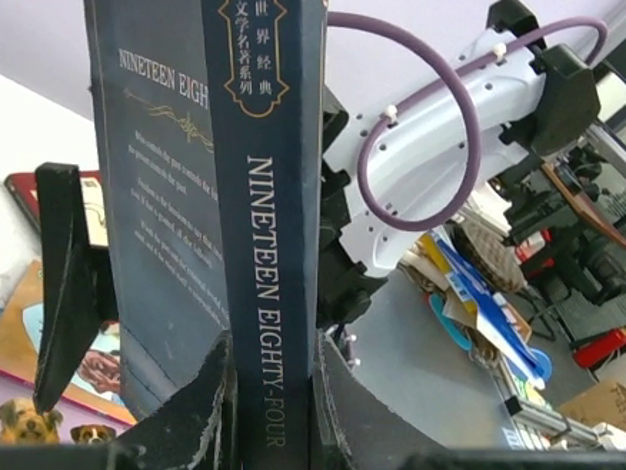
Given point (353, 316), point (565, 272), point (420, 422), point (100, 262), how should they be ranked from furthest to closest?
point (565, 272), point (420, 422), point (353, 316), point (100, 262)

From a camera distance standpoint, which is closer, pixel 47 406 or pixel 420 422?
pixel 47 406

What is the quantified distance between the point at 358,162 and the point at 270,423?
1.096 feet

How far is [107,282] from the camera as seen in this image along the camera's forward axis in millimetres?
313

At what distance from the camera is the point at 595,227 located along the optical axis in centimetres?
359.1

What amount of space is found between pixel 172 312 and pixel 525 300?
14.457ft

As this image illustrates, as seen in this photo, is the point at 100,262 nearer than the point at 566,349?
Yes

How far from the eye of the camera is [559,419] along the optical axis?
98.5 centimetres

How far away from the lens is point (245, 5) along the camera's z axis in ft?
0.253

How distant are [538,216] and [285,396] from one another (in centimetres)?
421.6

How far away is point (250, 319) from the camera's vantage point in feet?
0.335

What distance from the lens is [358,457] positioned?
67 mm

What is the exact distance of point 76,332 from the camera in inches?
11.23

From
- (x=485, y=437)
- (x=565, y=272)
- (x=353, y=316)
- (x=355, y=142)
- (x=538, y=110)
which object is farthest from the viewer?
(x=565, y=272)

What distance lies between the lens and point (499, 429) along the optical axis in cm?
87.9

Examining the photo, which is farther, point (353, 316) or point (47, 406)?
point (353, 316)

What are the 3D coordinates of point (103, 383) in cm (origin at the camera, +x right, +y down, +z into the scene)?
(-17.6, 12.5, 45.4)

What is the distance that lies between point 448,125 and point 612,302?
4.242m

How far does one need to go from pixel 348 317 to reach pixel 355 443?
55.4cm

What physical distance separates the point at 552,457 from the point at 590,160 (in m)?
4.745

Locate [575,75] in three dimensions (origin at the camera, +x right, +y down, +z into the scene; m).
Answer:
(0.193, -0.118, 0.428)

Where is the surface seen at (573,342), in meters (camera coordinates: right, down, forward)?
(1.952, 0.806, 4.229)

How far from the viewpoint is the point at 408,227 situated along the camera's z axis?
0.547 metres
